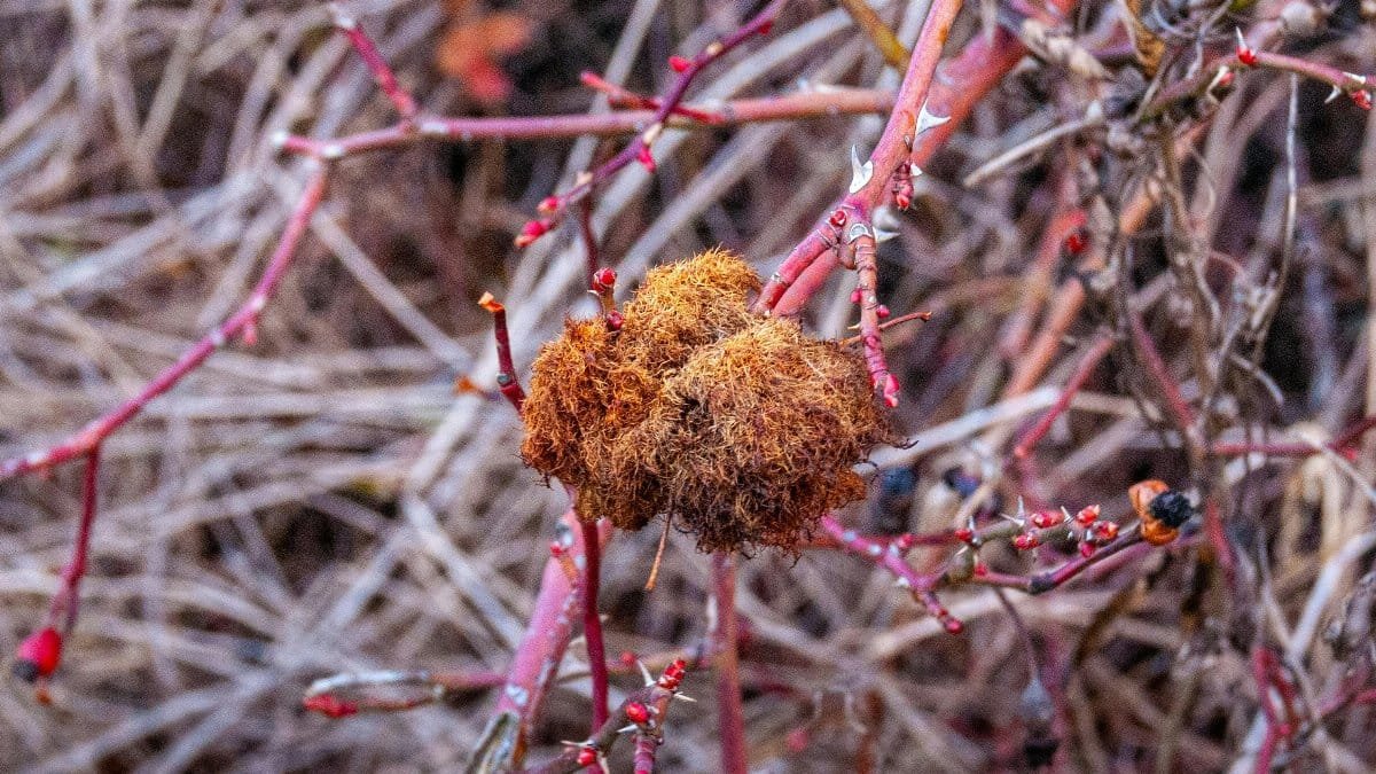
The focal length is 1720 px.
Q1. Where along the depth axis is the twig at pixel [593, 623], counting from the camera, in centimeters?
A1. The scene depth at the twig at pixel [593, 623] is 26.7 centimeters.

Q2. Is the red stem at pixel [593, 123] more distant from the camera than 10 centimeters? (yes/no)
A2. yes

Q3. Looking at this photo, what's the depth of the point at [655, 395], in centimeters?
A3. The distance between the lens and the point at [655, 395] is 21.3 centimeters.

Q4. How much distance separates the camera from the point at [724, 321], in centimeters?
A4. The camera sees the point at [724, 321] at a depth of 21.7 centimeters.

